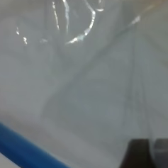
the zipper strip at pixel <5, 136> distance to camera: 0.299 m
depth at the surface at <54, 101>: 0.288 m
the surface at <117, 64> camera depth: 0.259 m
estimated depth of the surface at <116, 153>: 0.256 m
depth of the surface at <80, 0>: 0.274 m
distant one of the surface at <121, 58>, the surface at <12, 113>: The surface at <12, 113>
